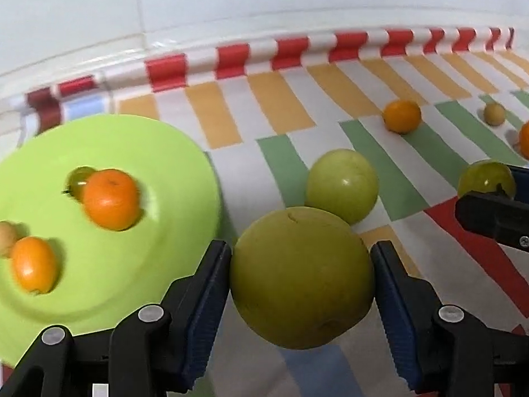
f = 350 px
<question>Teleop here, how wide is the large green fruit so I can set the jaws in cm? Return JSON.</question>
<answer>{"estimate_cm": 4.4}</answer>
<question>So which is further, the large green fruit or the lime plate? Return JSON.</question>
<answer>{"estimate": "lime plate"}</answer>
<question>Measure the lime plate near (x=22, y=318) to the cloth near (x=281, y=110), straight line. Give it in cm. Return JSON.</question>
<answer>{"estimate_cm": 27.5}</answer>
